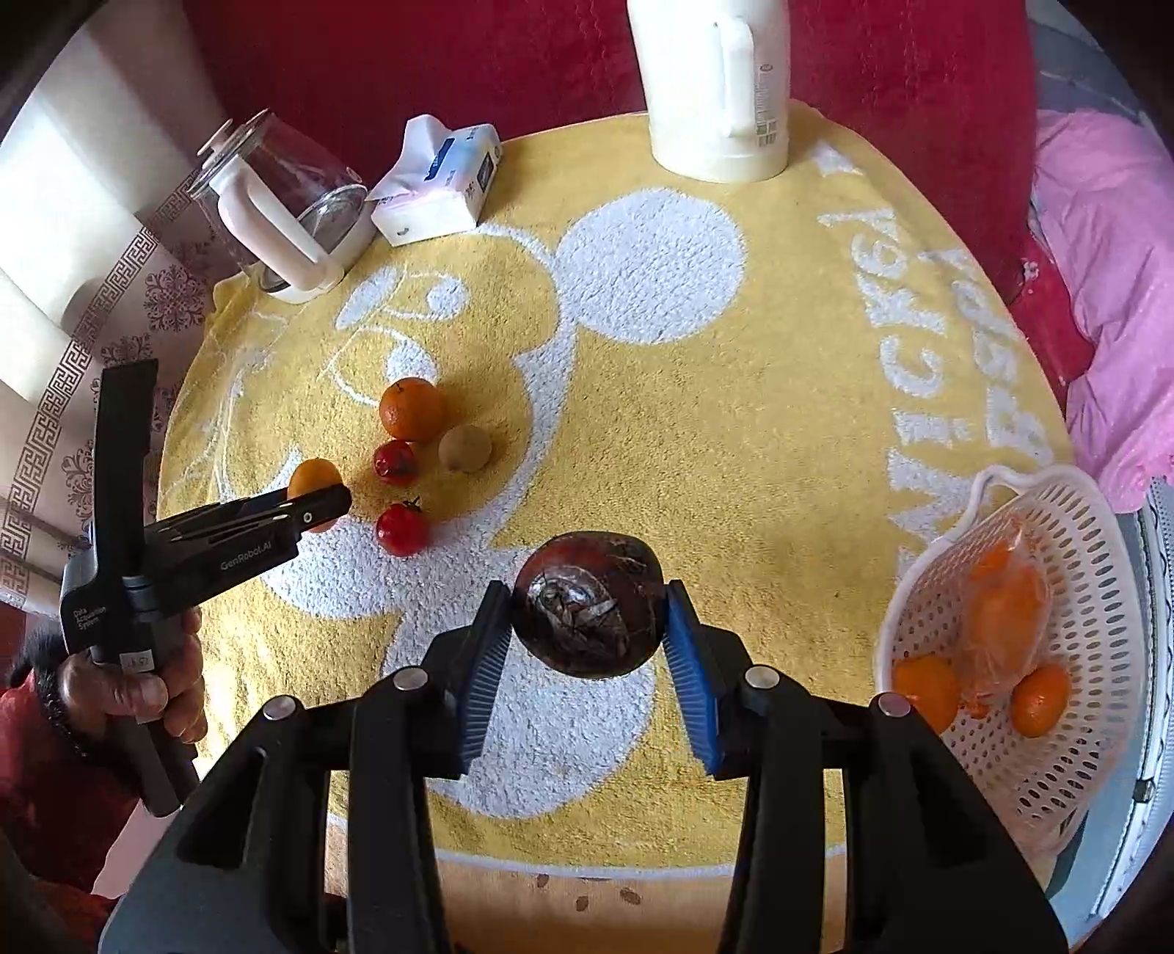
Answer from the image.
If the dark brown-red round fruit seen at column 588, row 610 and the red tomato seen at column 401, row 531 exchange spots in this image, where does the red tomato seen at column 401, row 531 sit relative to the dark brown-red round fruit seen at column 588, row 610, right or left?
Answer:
Right.
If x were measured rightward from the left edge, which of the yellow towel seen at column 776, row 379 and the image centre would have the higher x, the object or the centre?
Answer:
The object.
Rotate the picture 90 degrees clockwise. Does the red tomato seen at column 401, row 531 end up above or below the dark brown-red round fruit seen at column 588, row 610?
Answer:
Above.
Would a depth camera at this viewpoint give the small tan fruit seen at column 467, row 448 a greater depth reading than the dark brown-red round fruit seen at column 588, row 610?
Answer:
Yes.
